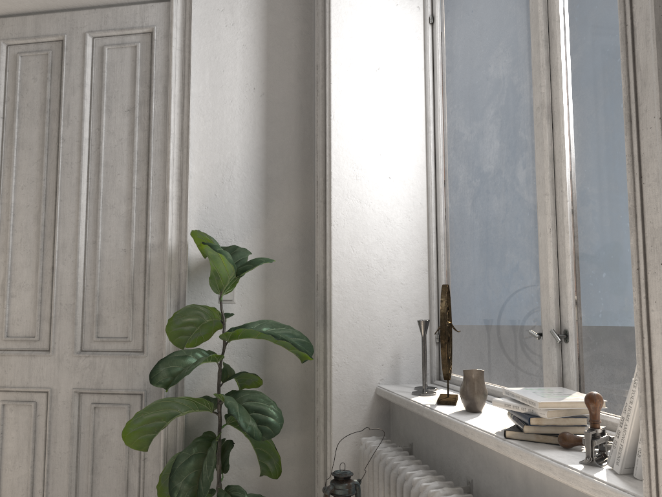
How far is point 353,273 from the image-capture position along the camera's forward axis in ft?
8.34

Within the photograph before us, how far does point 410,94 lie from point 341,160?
470 mm

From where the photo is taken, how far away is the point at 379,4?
269 centimetres

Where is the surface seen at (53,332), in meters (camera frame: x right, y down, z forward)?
(-1.35, 0.38, 2.78)

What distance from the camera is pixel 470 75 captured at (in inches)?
93.1

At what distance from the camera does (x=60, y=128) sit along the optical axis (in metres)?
2.88

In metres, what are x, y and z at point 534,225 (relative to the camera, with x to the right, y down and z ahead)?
(0.67, -0.09, 1.90)

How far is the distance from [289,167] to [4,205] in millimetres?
1464

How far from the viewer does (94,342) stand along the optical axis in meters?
2.77

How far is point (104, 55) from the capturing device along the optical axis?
2.89 metres

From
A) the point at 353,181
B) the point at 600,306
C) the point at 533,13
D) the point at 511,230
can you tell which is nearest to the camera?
the point at 600,306

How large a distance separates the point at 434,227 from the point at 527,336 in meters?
0.81

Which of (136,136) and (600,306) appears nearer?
(600,306)

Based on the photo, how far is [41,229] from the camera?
2.86 m

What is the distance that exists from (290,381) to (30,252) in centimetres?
145

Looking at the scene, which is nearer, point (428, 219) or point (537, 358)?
point (537, 358)

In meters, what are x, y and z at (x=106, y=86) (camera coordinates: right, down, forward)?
(-1.13, -0.84, 2.89)

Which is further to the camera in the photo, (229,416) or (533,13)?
(229,416)

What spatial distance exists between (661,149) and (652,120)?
86 millimetres

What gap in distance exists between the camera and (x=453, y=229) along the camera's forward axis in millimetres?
2493

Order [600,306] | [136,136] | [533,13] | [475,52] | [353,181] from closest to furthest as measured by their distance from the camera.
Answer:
[600,306], [533,13], [475,52], [353,181], [136,136]

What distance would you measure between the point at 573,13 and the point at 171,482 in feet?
6.85

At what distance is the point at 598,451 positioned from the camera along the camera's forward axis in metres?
1.29
